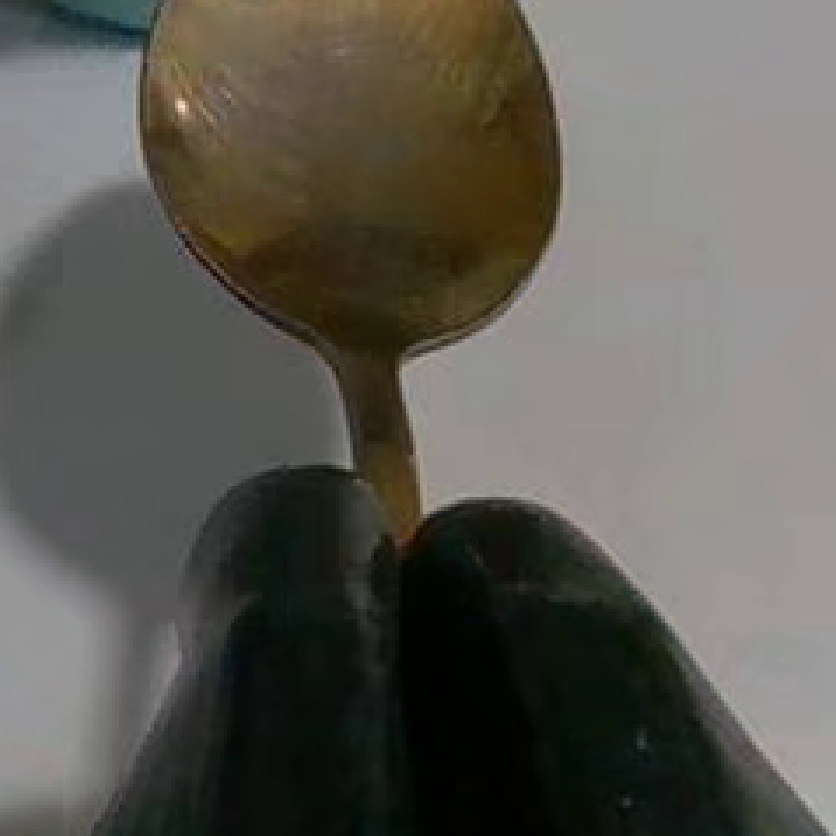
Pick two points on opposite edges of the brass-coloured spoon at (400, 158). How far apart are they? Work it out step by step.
Physical span ≈ 3.8 cm
Edges: (229, 285), (539, 57)
Span in pixels = √((539 − 229)² + (285 − 57)²) = 385 px
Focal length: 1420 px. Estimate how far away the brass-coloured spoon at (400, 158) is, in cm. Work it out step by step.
Depth = focal length × physical span ÷ span in pixels = 1420 × 3.8 ÷ 385 = 14.0 cm
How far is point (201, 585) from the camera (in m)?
0.09
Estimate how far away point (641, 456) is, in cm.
14.9
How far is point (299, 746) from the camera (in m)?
0.07
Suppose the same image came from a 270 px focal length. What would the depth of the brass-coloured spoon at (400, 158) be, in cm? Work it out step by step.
Depth = focal length × physical span ÷ span in pixels = 270 × 3.8 ÷ 385 = 2.7 cm
